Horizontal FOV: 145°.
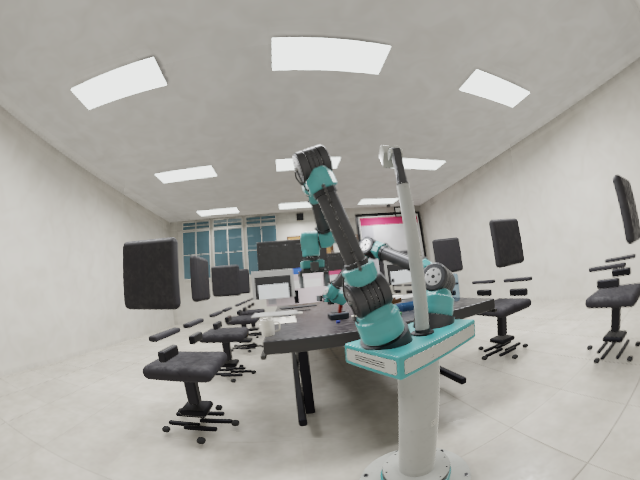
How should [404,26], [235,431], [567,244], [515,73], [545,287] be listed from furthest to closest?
[545,287] → [567,244] → [515,73] → [404,26] → [235,431]

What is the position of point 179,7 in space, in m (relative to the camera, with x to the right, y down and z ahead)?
(-1.177, -1.948, 1.224)

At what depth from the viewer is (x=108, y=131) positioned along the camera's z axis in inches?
97.21

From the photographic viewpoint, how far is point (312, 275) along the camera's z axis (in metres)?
2.529

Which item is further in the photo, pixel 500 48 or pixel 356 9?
pixel 500 48

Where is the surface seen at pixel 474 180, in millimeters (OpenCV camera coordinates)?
(3988, -1536, 5545)

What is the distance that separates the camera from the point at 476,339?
8.935ft

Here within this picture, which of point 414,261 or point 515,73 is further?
point 515,73

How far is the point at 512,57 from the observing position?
72.23 inches

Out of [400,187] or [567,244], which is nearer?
[400,187]

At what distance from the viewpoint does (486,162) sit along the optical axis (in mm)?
4971

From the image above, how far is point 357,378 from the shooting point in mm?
2318

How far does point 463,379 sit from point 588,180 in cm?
407.4

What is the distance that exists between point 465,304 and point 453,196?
6.061 metres

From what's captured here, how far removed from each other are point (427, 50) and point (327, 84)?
1.247 meters

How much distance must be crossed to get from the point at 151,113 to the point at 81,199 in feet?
7.797

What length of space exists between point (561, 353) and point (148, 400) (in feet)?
13.075

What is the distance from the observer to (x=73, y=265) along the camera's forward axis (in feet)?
9.163

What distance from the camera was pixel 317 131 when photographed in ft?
11.935

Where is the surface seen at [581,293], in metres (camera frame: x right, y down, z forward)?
(4.615, 0.944, 2.648)

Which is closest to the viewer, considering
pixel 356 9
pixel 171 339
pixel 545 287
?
pixel 356 9

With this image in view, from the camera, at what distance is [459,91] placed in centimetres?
266.3

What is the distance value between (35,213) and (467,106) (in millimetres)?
6618
